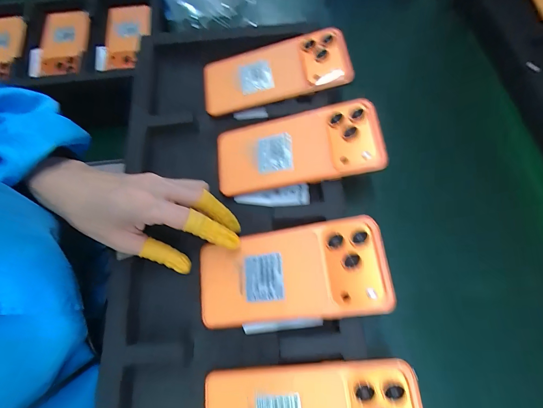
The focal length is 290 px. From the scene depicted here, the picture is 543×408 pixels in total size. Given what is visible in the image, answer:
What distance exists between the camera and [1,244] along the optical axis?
199mm

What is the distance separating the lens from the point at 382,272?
0.793 feet

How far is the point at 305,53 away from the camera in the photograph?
0.327 m

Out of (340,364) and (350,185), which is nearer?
(340,364)

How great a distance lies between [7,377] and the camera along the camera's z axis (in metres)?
0.191

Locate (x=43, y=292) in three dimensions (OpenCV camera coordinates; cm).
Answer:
(-16.5, 6.4, 21.3)

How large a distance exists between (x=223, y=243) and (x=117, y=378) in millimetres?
138

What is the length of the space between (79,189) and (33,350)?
119mm

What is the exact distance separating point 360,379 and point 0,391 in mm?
240

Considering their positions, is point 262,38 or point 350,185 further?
point 262,38

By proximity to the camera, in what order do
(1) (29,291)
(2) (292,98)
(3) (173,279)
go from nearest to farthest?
(1) (29,291) < (3) (173,279) < (2) (292,98)

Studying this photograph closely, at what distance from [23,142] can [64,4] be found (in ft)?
1.524

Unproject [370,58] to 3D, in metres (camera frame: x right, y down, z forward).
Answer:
(0.136, -0.200, 0.405)

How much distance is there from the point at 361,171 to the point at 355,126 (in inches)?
1.88

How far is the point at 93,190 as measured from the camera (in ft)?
0.782

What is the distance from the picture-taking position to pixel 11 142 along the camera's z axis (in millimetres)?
235

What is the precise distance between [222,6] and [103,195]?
315 mm

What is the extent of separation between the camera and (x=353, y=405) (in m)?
0.215

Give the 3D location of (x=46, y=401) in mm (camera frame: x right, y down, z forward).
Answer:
(-177, 156, 233)

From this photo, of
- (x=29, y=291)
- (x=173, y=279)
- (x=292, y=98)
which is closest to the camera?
(x=29, y=291)

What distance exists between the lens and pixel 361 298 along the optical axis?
0.237m

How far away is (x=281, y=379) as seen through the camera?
232 millimetres
